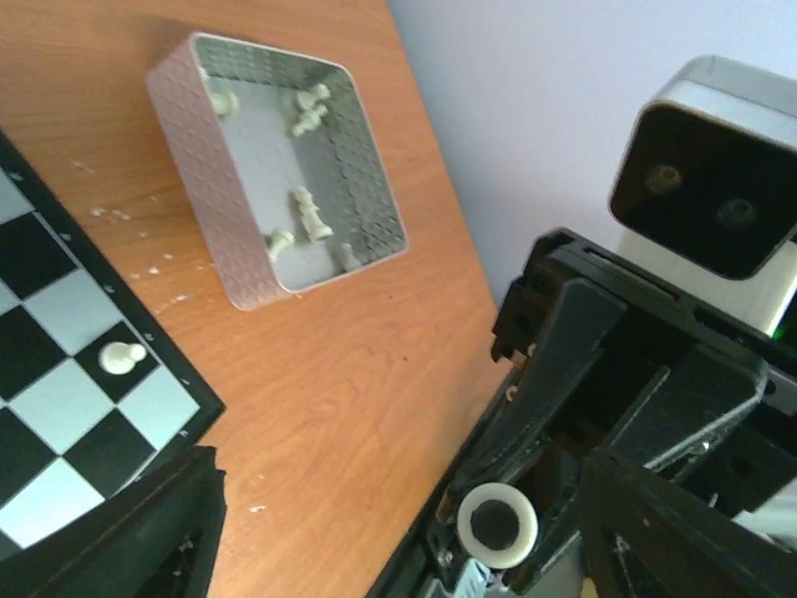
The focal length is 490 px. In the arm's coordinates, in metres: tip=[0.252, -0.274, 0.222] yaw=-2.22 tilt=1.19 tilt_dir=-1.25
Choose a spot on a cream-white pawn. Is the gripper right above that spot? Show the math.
Cream-white pawn: pixel (120, 358)
Going straight down, the gripper lands at: (19, 504)
Gap right in the image ~ 0.020 m
Gap up in the image ~ 0.067 m
Image right, in the arm's axes = (cos(yaw), sin(yaw)) = (cos(-2.22), sin(-2.22)) = (-0.605, -0.797)
Image up, in the arm's axes = (-sin(yaw), cos(yaw)) = (0.797, -0.605)
Move = gap right * image right + gap up * image up = 0.020 * (-0.605, -0.797) + 0.067 * (0.797, -0.605) = (0.041, -0.056) m
Target = tip + move = (0.252, -0.274) + (0.041, -0.056) = (0.293, -0.330) m
Length of the move = sqrt(0.041**2 + (-0.056)**2) = 0.069 m
Lined up (within 0.02 m)? 0.069 >= 0.02, so no
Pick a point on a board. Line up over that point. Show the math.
Board: pixel (84, 430)
Going straight down, the gripper lands at: (19, 504)
Gap right in the image ~ 0.016 m
Gap up in the image ~ 0.032 m
Image right, in the arm's axes = (cos(yaw), sin(yaw)) = (cos(-2.22), sin(-2.22)) = (-0.605, -0.797)
Image up, in the arm's axes = (-sin(yaw), cos(yaw)) = (0.797, -0.605)
Move = gap right * image right + gap up * image up = 0.016 * (-0.605, -0.797) + 0.032 * (0.797, -0.605) = (0.016, -0.032) m
Target = tip + move = (0.252, -0.274) + (0.016, -0.032) = (0.268, -0.306) m
Length of the move = sqrt(0.016**2 + (-0.032)**2) = 0.036 m
Already lined up (within 0.02 m)? 0.036 >= 0.02, so no
